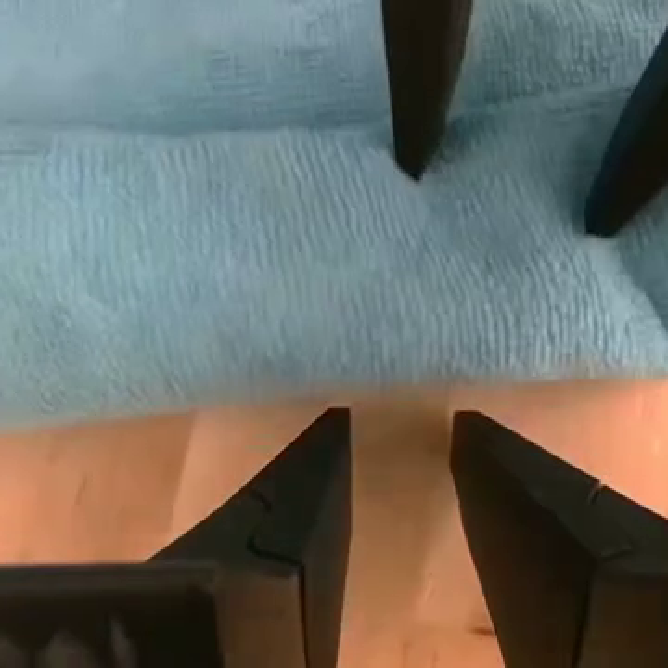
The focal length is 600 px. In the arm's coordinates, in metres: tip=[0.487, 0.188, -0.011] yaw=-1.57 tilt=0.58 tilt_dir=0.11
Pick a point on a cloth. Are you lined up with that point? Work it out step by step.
Cloth: at (106, 229)
Spot straight below the gripper: (422, 439)
Gap right in the image ≈ -0.052 m
Gap up in the image ≈ 0.033 m
Image right, in the arm's axes = (cos(yaw), sin(yaw)) = (cos(-1.57), sin(-1.57)) = (0.001, -1.000)
Image up, in the arm's axes = (-sin(yaw), cos(yaw)) = (1.000, 0.001)
Move = gap right * image right + gap up * image up = -0.052 * (0.001, -1.000) + 0.033 * (1.000, 0.001) = (0.033, 0.052) m
Goal = tip + move = (0.487, 0.188) + (0.033, 0.052) = (0.520, 0.240) m
Length of the move = sqrt(0.033^2 + 0.052^2) = 0.062 m
Lined up (within 0.02 m)? 0.062 >= 0.02, so no
